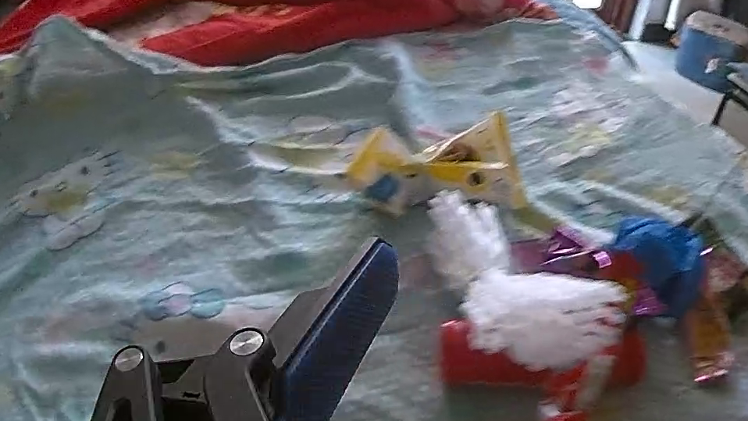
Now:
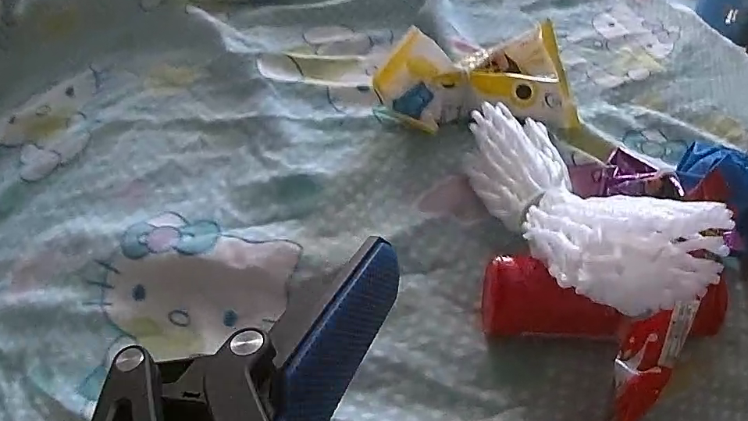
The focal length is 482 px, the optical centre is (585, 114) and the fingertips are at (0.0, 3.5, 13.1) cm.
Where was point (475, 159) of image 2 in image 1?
[434, 239]
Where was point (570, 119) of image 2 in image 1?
[518, 201]
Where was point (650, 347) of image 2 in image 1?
[571, 394]
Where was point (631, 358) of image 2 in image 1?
[551, 404]
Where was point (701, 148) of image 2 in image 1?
[633, 221]
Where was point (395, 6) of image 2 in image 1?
[368, 97]
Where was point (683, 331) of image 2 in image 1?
[598, 382]
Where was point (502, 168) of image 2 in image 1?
[453, 248]
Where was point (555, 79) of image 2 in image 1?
[505, 164]
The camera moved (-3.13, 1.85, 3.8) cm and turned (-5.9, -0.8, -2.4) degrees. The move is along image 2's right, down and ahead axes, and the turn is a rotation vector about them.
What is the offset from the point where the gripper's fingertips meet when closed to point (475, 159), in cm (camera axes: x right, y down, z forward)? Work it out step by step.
Same point in image 1: (434, 239)
Lens distortion: too large to triangulate
Depth ≈ 23.0 cm
Right of the camera ≈ -5.4 cm
Down from the camera ≈ 2.2 cm
From the fingertips = (right, down, depth) - fingertips = (-5.4, 2.2, 23.0) - (0.0, 3.5, 13.1) = (-5.4, -1.3, 9.9) cm
Between the fingers? no
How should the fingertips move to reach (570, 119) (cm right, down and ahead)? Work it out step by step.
Same point in image 1: (518, 201)
Lens distortion: small
Without the rotation = (518, 201) rotated by (5.9, 0.8, 2.4) degrees = (523, 148)
Parallax in x = 523 - 570 = -47 px
Pixels from centre = 523 - 585 = -62 px
Depth = (focal length · move right - pixels from centre · move ahead) / parallax = (482 · (-3.13) - (-62) · 3.8) / (-47) = (-1508.66 - (-235.6)) / (-47) = -1273.06 / (-47) = 27.1 cm
Right of the camera = (x - centre x) · depth / focal length = (570 - 585) · 27.1 / 482 = -0.8 cm
Down from the camera = (y - centre y) · depth / focal length = (119 - 114) · 27.1 / 482 = 0.3 cm
From the fingertips = (right, down, depth) - fingertips = (-0.8, 0.3, 27.1) - (0.0, 3.5, 13.1) = (-0.8, -3.2, 14.0) cm
Between the fingers? no
